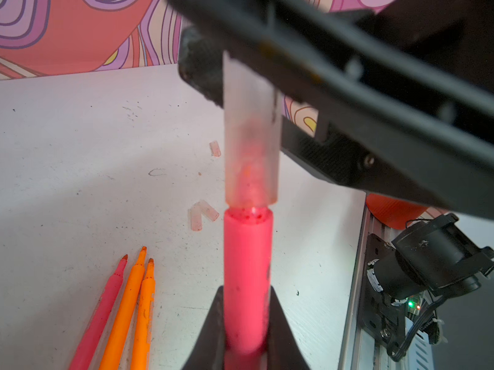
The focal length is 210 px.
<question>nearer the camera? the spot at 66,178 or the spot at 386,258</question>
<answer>the spot at 66,178</answer>
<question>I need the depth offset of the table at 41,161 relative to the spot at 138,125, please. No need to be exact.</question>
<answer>approximately -12 centimetres</answer>
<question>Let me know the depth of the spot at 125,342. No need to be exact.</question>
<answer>approximately 21 centimetres</answer>
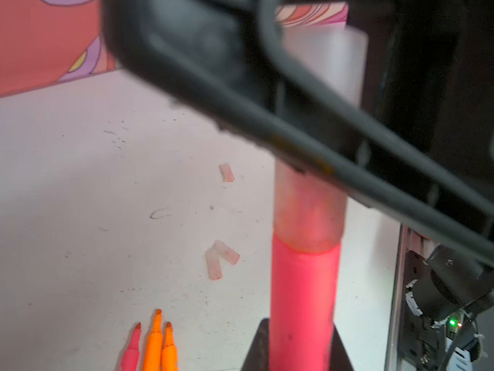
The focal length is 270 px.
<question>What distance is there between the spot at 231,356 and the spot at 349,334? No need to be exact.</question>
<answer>approximately 16 centimetres</answer>
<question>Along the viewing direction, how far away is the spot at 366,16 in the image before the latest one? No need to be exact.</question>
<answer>approximately 8 centimetres</answer>
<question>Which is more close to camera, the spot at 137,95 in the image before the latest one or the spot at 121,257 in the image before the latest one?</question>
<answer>the spot at 121,257 in the image before the latest one</answer>
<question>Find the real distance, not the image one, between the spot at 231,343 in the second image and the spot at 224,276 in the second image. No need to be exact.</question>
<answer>approximately 8 centimetres</answer>
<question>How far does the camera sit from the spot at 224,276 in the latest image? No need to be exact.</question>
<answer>approximately 38 centimetres</answer>
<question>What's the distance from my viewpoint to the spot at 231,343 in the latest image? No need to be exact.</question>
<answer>approximately 33 centimetres</answer>
